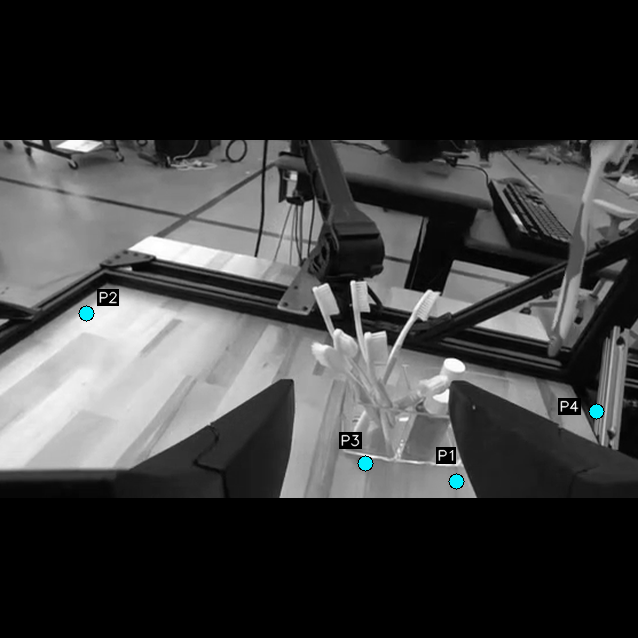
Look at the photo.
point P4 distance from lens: 44.3 centimetres
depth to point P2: 53.2 centimetres
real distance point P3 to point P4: 31.1 centimetres
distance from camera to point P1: 36.7 centimetres
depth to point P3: 37.6 centimetres
